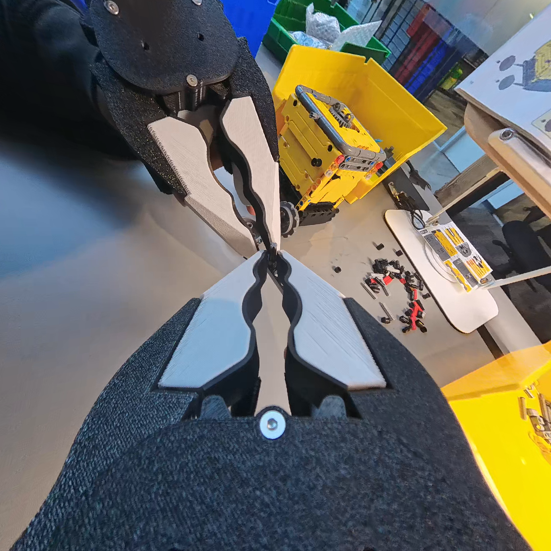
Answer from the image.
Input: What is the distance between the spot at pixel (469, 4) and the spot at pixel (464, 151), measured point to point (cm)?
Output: roughly 193.5 cm
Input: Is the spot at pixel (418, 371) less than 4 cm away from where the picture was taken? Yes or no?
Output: no
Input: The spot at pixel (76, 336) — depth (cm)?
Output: roughly 15.5 cm
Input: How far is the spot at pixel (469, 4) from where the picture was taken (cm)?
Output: roughly 309.3 cm
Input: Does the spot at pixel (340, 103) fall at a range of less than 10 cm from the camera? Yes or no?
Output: no
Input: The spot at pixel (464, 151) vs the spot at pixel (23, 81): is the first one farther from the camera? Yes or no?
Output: yes
